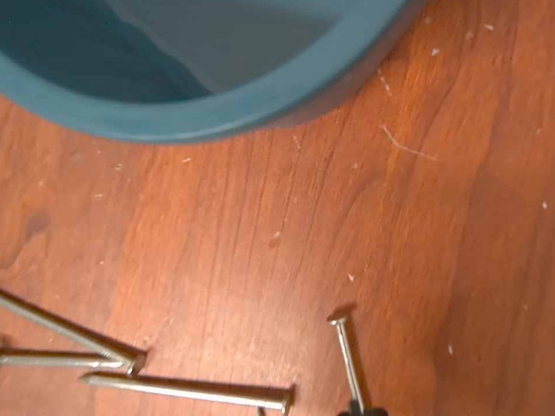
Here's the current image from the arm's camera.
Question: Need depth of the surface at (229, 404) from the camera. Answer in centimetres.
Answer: 13.8 cm

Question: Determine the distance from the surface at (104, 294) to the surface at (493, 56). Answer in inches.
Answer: 5.8 in

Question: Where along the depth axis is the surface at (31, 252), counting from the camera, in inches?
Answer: 6.2 in

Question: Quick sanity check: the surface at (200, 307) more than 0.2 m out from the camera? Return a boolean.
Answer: False

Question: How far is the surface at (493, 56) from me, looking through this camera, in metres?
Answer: 0.109 m

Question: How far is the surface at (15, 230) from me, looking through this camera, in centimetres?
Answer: 15.9 cm

